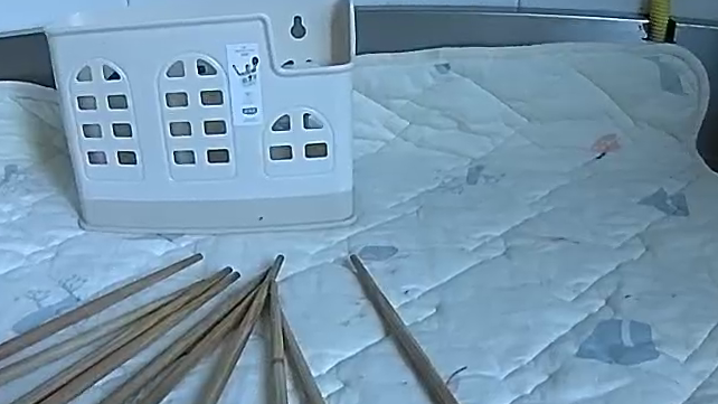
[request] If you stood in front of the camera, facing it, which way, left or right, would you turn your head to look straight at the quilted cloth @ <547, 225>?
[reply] left
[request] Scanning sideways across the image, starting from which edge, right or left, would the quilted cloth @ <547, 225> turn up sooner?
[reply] right
